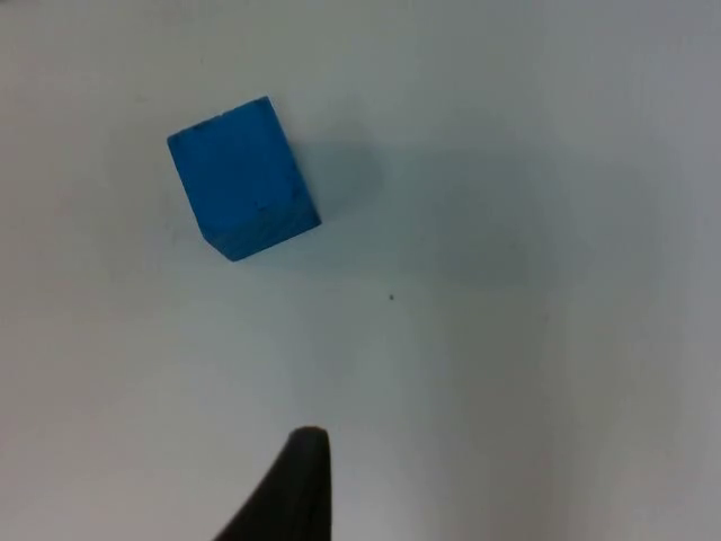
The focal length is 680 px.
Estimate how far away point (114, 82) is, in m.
0.366
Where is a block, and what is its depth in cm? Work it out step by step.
Location: (242, 178)
Edges: (215, 117), (270, 246)
Apparent span = sqrt((270 - 215)^2 + (246 - 117)^2) = 140 px
True span: about 6.4 cm
Depth = focal length * true span / apparent span = 680 * 6.4 / 140 = 31.1 cm
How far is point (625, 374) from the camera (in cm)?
31.5
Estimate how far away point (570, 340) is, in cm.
32.0
